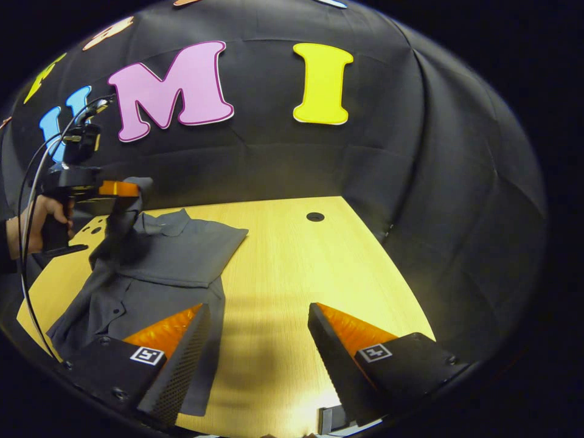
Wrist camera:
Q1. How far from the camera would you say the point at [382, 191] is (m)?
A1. 0.676 m.

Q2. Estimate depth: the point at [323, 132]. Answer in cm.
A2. 51.1 cm.

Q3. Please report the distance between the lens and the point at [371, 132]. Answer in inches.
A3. 20.6 in.

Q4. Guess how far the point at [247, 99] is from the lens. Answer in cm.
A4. 39.9 cm.

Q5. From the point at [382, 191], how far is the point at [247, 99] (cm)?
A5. 56.8 cm.

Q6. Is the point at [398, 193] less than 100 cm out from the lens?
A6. Yes.

